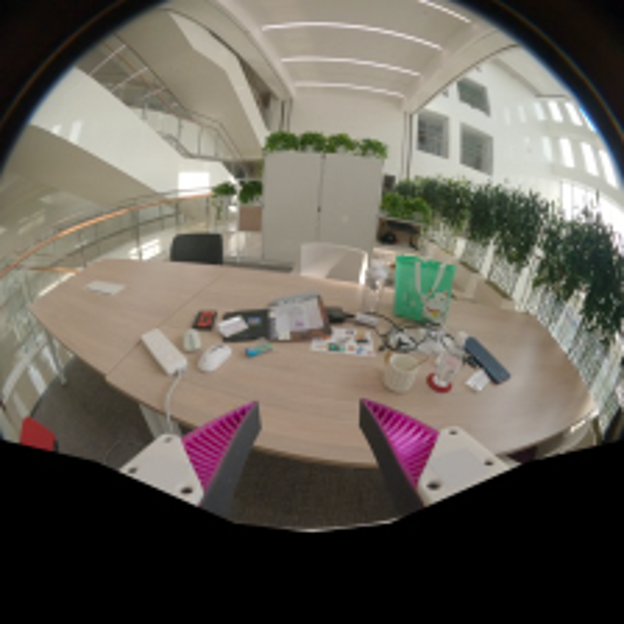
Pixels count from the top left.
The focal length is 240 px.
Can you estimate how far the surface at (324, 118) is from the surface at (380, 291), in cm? About 765.6 centimetres
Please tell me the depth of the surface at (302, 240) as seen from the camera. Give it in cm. About 313.8 centimetres
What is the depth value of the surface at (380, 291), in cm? About 93.2 centimetres
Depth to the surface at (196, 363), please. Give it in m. About 0.636 metres
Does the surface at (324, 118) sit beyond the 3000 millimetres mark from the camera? Yes
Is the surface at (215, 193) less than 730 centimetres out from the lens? Yes
